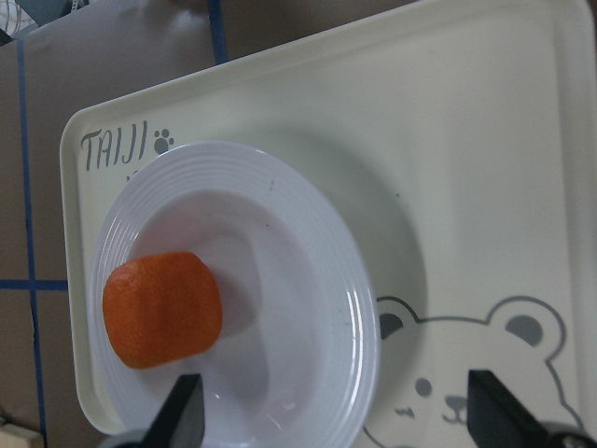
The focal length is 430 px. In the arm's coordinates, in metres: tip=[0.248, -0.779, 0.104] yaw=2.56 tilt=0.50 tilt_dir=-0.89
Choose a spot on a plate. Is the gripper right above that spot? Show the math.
Plate: at (289, 371)
Where the gripper would land: (400, 330)
Offset right in the image ≈ -0.074 m
Offset up in the image ≈ -0.032 m
Image right, in the arm's axes = (cos(yaw), sin(yaw)) = (cos(2.56), sin(2.56)) = (-0.836, 0.549)
Image up, in the arm's axes = (-sin(yaw), cos(yaw)) = (-0.549, -0.836)
Move = offset right × image right + offset up × image up = -0.074 × (-0.836, 0.549) + (-0.032) × (-0.549, -0.836) = (0.079, -0.014) m
Target = tip + move = (0.248, -0.779) + (0.079, -0.014) = (0.327, -0.793) m
Length of the move = √(0.079² + (-0.014)²) = 0.080 m
Lined up (within 0.02 m)? 0.080 ≥ 0.02, so no
